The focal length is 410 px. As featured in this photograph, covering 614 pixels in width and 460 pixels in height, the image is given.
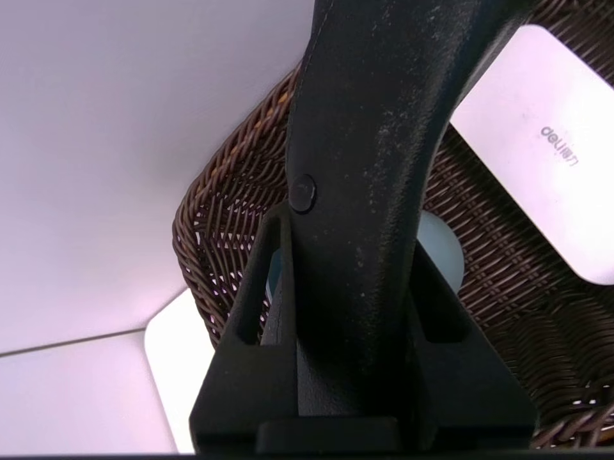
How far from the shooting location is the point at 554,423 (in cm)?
15.0

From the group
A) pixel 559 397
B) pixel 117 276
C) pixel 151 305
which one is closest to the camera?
pixel 559 397

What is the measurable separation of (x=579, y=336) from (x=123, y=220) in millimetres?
264

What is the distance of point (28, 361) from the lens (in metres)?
0.36

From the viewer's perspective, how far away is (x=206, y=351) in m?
0.40

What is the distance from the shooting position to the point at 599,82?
0.19 m

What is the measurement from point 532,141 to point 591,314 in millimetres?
88

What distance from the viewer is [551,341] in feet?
0.65

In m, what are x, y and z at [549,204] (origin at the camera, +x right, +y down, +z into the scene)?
(0.115, -0.012, 0.195)

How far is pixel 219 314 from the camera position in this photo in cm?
23.9

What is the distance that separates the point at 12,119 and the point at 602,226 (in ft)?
0.85

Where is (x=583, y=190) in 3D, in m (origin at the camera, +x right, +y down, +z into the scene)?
(0.126, -0.018, 0.188)

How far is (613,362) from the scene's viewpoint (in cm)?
16.1

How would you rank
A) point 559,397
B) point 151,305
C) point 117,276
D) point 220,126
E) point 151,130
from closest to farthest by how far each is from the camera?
point 559,397
point 151,130
point 220,126
point 117,276
point 151,305

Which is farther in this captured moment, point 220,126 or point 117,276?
point 117,276

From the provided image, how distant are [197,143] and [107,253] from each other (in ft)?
0.39

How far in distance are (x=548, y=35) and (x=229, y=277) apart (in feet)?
0.71

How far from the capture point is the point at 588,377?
161mm

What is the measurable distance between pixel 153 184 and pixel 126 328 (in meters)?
0.25

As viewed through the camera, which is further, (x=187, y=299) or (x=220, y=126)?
(x=187, y=299)

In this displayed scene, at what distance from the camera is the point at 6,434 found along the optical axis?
32.0cm

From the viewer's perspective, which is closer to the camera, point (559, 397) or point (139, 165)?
point (559, 397)

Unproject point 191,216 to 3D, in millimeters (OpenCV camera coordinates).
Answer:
(-71, -8, 253)
